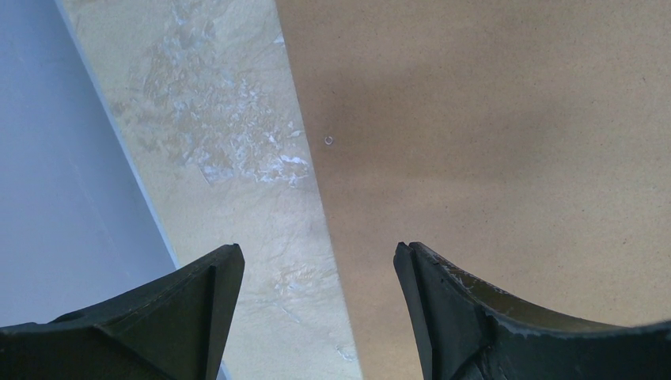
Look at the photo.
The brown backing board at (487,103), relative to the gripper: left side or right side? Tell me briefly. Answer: Right!
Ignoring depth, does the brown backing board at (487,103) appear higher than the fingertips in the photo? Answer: Yes.
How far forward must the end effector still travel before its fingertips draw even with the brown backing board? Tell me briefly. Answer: It's 6.7 centimetres.
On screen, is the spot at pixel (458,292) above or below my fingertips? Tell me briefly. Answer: The spot at pixel (458,292) appears below the fingertips in the photo.
